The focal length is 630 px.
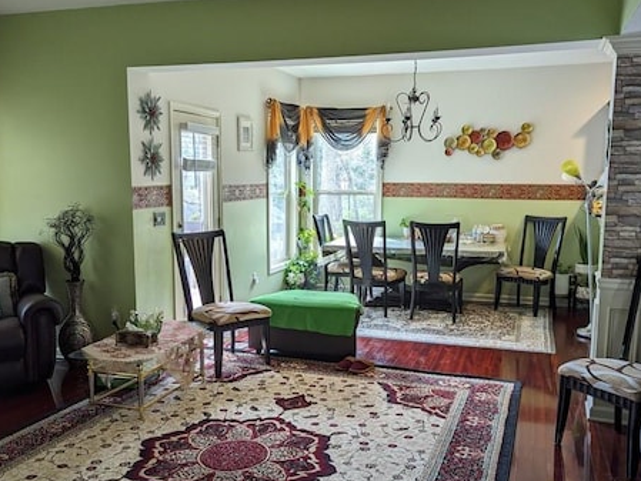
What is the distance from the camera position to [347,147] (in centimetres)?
748

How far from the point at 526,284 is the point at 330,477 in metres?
4.58

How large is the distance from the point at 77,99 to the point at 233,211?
1.92 metres

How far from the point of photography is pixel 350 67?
6.87 m

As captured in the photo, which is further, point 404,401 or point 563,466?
point 404,401

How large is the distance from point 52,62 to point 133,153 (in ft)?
3.03

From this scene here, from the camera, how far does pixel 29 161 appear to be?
4818mm

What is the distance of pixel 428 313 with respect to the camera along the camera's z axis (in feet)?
21.3

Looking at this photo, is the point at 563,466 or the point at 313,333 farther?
the point at 313,333

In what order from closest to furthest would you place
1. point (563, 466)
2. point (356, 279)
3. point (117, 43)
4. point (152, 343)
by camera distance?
point (563, 466), point (152, 343), point (117, 43), point (356, 279)

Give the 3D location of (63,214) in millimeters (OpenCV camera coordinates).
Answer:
(-1883, -185, 4593)

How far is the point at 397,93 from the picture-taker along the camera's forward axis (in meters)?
7.29

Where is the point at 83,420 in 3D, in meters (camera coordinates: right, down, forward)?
(-1.36, 1.04, 3.55)

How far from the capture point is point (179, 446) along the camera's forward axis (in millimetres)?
3218

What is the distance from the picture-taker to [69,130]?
185 inches

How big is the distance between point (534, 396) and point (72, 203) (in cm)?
358

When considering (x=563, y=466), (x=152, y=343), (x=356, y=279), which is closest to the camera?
(x=563, y=466)

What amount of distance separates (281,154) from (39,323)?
3.79 m

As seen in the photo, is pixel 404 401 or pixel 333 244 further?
pixel 333 244

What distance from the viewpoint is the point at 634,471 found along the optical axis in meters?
2.96

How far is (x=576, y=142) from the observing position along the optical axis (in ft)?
22.1

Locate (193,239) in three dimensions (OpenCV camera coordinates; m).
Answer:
(-0.96, -0.01, 4.72)

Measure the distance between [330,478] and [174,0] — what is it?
325 centimetres
